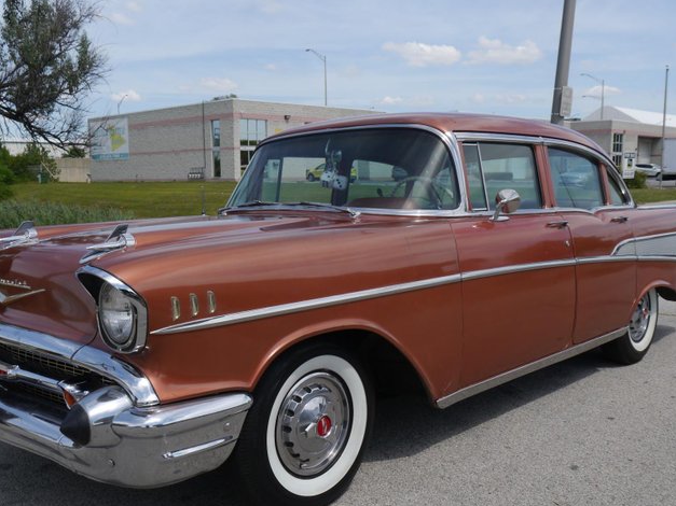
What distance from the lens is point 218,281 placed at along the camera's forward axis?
257cm

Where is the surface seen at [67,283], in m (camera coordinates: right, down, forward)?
(-1.06, 0.12, 2.74)

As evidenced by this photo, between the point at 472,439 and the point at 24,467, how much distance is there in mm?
2289

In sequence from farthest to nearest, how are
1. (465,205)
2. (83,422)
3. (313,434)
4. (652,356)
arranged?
(652,356)
(465,205)
(313,434)
(83,422)

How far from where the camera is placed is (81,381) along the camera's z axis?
2.60m

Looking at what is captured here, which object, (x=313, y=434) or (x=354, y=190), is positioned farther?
(x=354, y=190)

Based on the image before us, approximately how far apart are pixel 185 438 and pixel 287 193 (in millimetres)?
2013

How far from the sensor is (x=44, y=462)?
3.48 meters

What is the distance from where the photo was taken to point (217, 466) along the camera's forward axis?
2558mm

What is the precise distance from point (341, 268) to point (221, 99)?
175 ft

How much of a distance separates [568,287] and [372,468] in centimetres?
161

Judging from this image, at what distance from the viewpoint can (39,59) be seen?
40.1 ft

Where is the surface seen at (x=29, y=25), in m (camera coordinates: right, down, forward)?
(-5.31, -3.92, 12.22)

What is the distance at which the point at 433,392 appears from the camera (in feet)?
10.9

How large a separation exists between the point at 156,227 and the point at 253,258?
105 cm

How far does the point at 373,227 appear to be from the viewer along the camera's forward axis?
331 centimetres

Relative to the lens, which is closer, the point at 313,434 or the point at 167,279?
the point at 167,279

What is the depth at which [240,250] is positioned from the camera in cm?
274

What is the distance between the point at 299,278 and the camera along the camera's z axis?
2.79 metres

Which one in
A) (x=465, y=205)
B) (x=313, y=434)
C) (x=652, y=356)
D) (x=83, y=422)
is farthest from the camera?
(x=652, y=356)

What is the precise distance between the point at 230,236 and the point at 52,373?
91 centimetres

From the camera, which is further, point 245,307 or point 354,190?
point 354,190

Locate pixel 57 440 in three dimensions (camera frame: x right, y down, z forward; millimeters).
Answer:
(-1003, 673, 2497)
